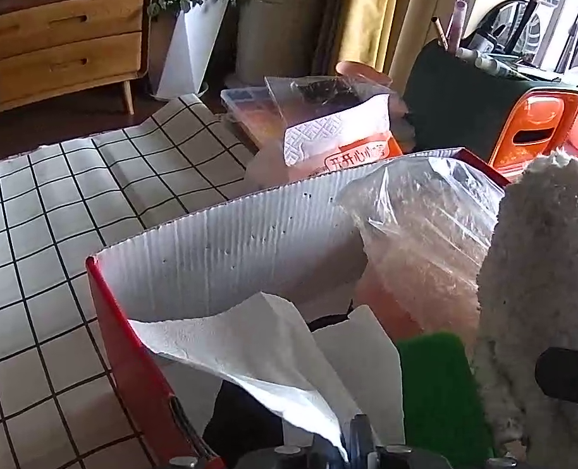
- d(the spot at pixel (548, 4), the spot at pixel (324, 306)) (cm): 214
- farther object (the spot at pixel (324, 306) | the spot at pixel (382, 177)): spot at pixel (324, 306)
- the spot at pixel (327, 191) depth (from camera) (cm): 28
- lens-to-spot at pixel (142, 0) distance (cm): 134
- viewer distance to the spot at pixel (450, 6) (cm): 145
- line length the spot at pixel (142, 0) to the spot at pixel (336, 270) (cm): 137
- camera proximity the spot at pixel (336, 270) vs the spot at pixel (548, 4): spot at pixel (336, 270)
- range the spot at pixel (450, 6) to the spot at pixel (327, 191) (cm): 150
